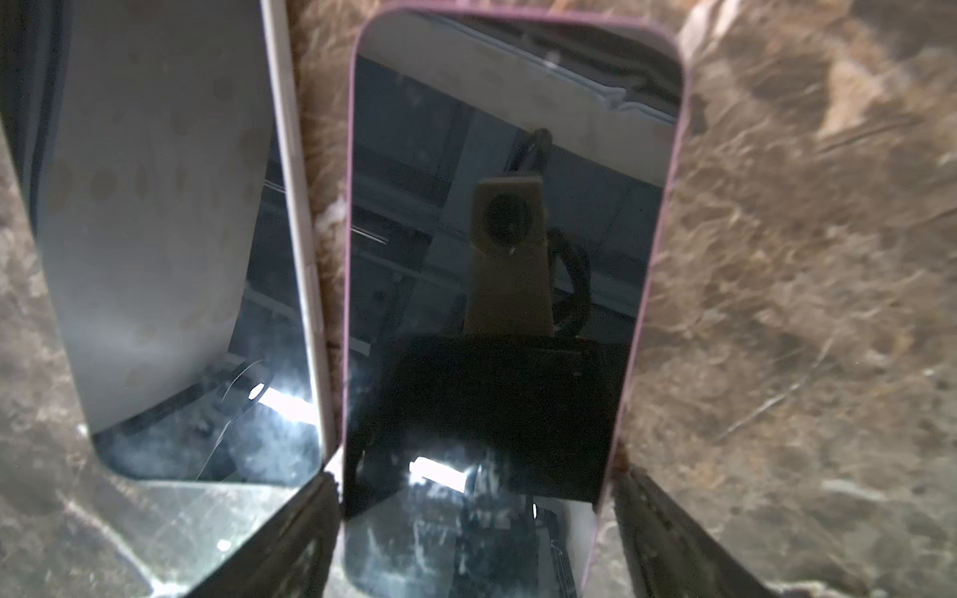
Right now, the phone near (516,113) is 9.3 cm from the gripper tips.
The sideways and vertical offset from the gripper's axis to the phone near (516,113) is 1.0 cm to the right and 8.8 cm up.
